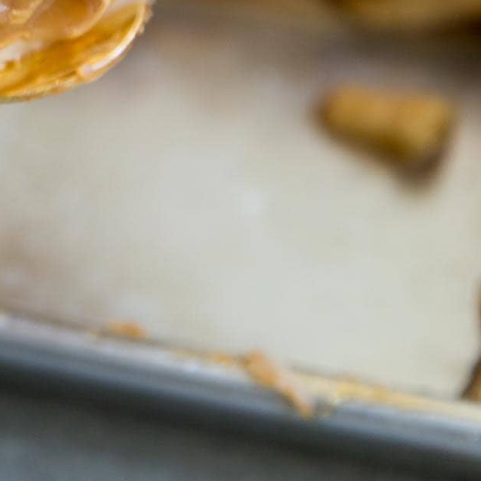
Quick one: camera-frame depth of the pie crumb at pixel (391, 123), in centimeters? 33.7 cm
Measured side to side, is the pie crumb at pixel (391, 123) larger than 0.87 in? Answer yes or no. no
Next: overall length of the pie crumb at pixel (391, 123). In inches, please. 0.7 in
